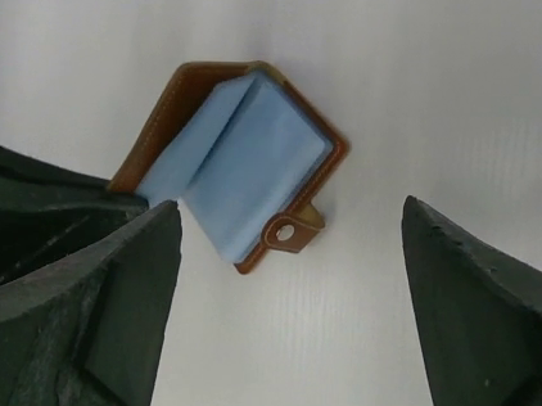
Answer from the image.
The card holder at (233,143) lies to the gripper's left.
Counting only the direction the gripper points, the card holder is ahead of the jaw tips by 0.097 m.
